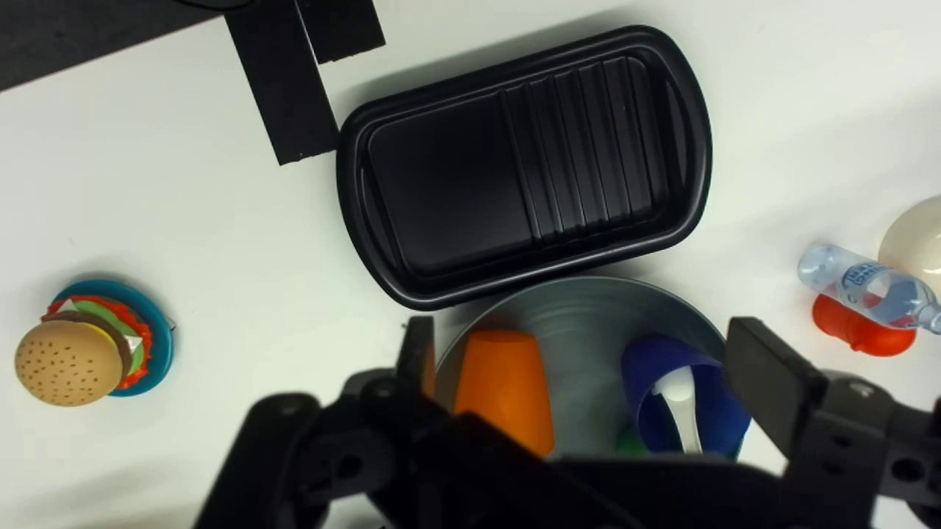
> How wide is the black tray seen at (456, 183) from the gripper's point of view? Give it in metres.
~0.152 metres
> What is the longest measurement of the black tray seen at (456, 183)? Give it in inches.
~10.0 inches
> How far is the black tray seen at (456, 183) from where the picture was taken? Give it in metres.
~0.393 metres
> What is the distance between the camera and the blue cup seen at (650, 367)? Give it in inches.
~14.6 inches
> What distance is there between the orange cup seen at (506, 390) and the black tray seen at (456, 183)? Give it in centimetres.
~15.2 centimetres
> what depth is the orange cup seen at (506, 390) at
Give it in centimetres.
~37.3 centimetres
